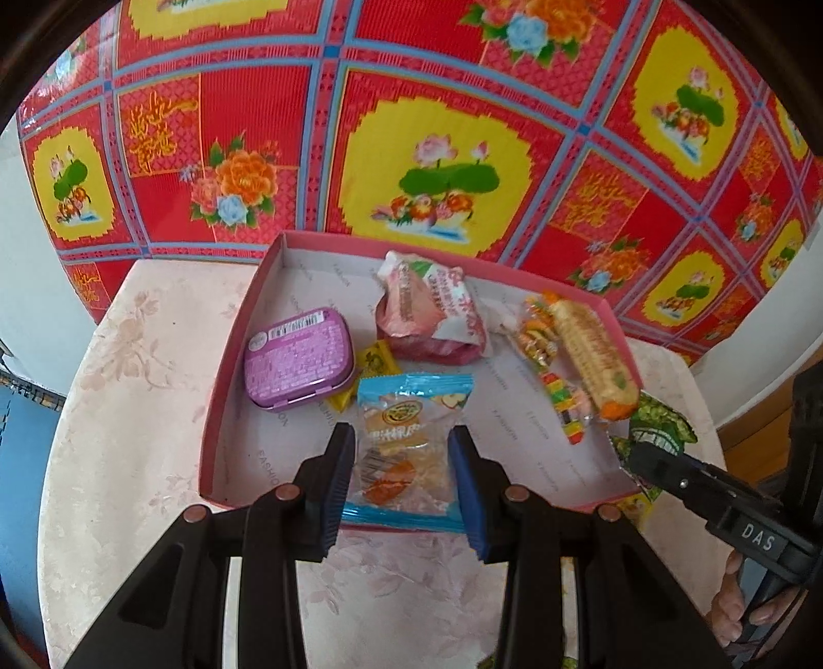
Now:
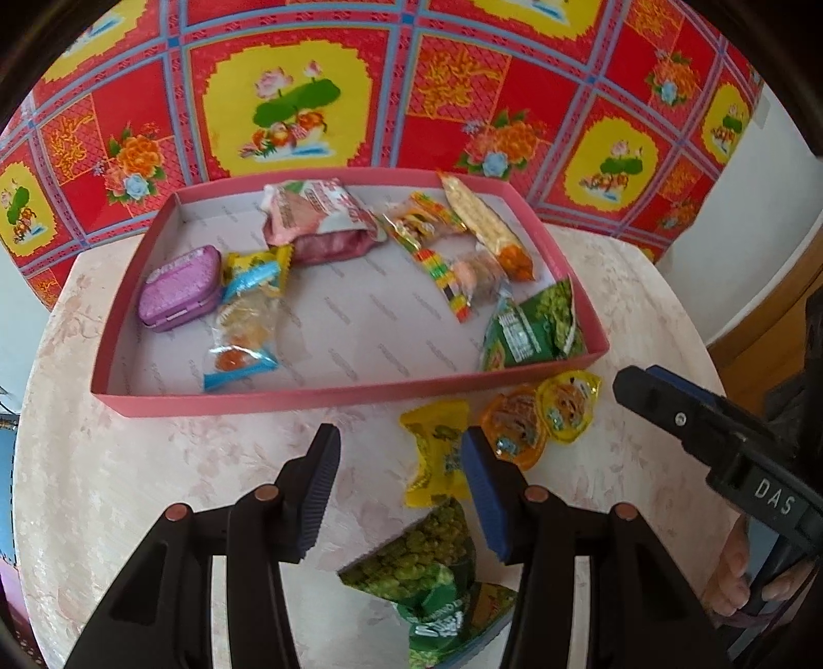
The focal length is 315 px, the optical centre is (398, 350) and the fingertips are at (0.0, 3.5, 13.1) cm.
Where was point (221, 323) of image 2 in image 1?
[362, 425]
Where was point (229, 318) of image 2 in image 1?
[372, 421]
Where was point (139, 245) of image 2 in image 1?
[245, 294]
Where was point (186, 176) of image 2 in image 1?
[299, 218]
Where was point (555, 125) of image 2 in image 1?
[657, 254]
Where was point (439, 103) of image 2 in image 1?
[578, 219]
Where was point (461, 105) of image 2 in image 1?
[594, 225]
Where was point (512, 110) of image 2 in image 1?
[630, 237]
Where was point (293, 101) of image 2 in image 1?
[449, 177]
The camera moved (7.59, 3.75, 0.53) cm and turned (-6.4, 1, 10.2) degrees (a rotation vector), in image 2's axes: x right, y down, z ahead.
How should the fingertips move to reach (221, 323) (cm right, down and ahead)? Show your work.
In image 1: (362, 425)
Lens distortion: too large to triangulate
Estimated depth ≈ 14.0 cm
Right of the camera ≈ -8.9 cm
Down from the camera ≈ -1.4 cm
From the fingertips = (right, down, depth) − fingertips = (-8.9, -1.4, 14.0) − (0.0, 3.5, 13.1) = (-8.9, -4.9, 0.9) cm
Between the fingers? no
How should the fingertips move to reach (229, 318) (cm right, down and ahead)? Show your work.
In image 1: (372, 421)
Lens distortion: too large to triangulate
Estimated depth ≈ 13.9 cm
Right of the camera ≈ -8.3 cm
Down from the camera ≈ -1.6 cm
From the fingertips = (right, down, depth) − fingertips = (-8.3, -1.6, 13.9) − (0.0, 3.5, 13.1) = (-8.3, -5.1, 0.8) cm
Between the fingers? no
